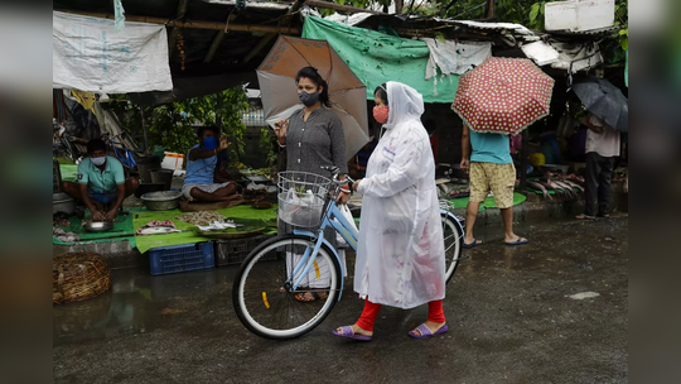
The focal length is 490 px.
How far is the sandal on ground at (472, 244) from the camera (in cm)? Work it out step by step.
Endpoints: (462, 247), (481, 241)
Actual size ≈ 27.5 cm
Size in the image = sqrt((481 - 462)^2 + (247 - 241)^2) = 20 px
Distance from the camera = focal length * actual size / size in the image = 490 * 27.5 / 20 = 673.8 cm
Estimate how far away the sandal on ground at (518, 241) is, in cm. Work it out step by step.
Endpoints: (504, 243), (528, 239)
Actual size ≈ 34.0 cm
Size in the image = sqrt((528 - 504)^2 + (243 - 239)^2) = 24 px
Distance from the camera = focal length * actual size / size in the image = 490 * 34.0 / 24 = 694.2 cm
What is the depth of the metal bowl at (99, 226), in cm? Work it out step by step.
Endpoints: (83, 226), (112, 226)
Actual size ≈ 37.7 cm
Size in the image = 112 - 83 = 29 px
Distance from the camera = focal length * actual size / size in the image = 490 * 37.7 / 29 = 637.0 cm
